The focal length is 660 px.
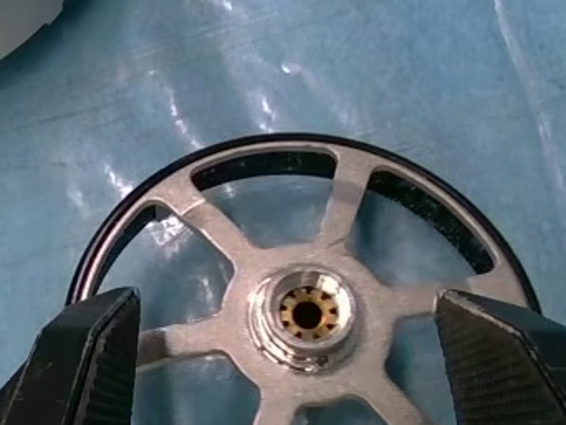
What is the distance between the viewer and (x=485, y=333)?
89 mm

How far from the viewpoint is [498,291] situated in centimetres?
11.9

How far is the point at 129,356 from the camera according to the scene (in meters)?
0.091

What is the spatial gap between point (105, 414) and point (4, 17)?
105mm

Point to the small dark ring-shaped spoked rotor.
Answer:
(310, 382)

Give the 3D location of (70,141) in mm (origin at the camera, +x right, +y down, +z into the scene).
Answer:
(-51, -17, 152)

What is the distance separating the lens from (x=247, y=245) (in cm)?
11.3

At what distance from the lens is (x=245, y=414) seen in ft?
0.409

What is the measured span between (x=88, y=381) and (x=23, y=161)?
0.096 meters

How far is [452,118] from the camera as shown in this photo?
5.81 inches

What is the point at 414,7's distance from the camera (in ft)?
0.518

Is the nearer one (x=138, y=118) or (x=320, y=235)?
(x=320, y=235)

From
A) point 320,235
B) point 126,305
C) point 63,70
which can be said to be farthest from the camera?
point 63,70

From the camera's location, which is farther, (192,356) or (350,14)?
(350,14)

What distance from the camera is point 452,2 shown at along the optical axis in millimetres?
157

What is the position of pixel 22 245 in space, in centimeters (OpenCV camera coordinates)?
(-6.0, 0.8, 14.4)

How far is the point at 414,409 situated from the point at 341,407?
0.025 meters

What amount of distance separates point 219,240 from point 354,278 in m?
0.024
